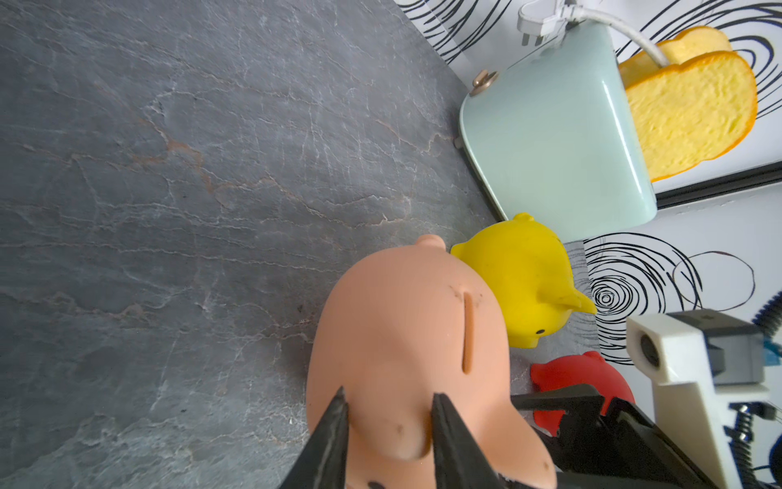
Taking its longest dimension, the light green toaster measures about 22 centimeters.
